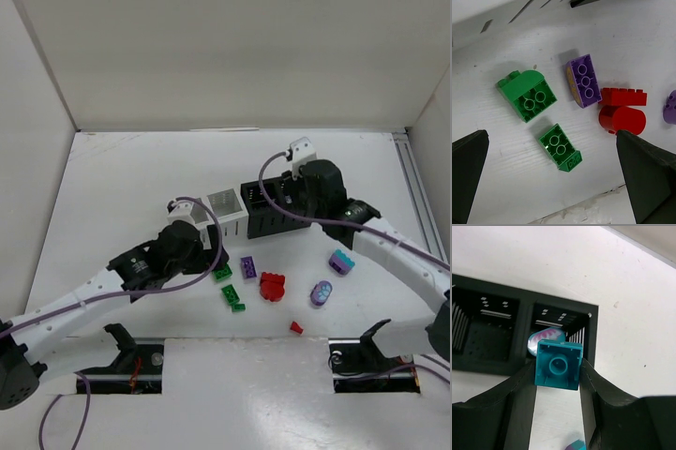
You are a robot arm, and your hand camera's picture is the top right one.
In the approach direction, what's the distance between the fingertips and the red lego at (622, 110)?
10.6 cm
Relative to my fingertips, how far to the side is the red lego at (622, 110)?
right: 9.3 cm
